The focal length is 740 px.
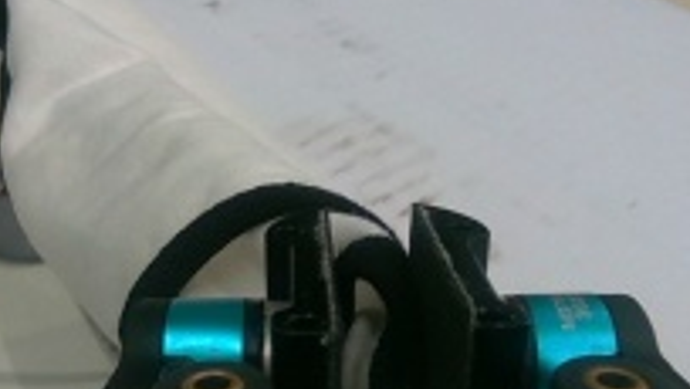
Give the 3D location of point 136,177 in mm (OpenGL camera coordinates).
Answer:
(-43, 3, -152)

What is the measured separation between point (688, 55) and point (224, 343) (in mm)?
385

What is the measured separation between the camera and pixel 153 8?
37.7 centimetres

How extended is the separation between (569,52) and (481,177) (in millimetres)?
132

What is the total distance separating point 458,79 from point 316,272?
0.273 metres

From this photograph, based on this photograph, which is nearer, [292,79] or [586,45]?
[292,79]

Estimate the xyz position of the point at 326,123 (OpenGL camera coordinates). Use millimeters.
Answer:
(-8, 28, -306)

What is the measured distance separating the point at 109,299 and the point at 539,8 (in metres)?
0.337

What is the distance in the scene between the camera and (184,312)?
3.38 inches

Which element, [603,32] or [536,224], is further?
[603,32]

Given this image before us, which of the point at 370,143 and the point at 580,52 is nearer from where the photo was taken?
the point at 370,143

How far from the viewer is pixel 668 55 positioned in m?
0.402

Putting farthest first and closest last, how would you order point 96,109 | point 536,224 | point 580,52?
point 580,52, point 536,224, point 96,109

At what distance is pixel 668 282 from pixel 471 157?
8.7 centimetres

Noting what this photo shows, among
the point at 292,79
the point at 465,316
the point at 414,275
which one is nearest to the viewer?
the point at 465,316

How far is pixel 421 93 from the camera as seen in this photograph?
338 millimetres

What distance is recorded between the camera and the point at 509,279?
0.804ft

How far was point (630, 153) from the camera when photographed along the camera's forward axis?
1.048 ft

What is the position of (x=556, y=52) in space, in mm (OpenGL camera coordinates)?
(106, 70, -388)

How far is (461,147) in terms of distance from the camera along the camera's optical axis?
12.09 inches

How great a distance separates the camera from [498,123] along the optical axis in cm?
32.5

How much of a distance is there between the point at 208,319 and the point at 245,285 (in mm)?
51

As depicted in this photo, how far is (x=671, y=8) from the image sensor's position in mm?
451
